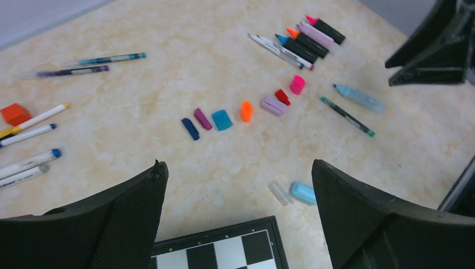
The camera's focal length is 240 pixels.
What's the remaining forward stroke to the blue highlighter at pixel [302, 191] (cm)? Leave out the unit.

8.9

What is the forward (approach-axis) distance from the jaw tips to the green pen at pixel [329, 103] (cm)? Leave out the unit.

25.4

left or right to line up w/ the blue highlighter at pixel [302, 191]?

right

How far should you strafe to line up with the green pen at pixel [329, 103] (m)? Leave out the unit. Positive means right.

0.163

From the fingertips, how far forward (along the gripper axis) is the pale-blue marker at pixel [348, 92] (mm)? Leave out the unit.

271

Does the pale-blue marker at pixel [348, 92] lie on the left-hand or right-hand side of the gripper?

right

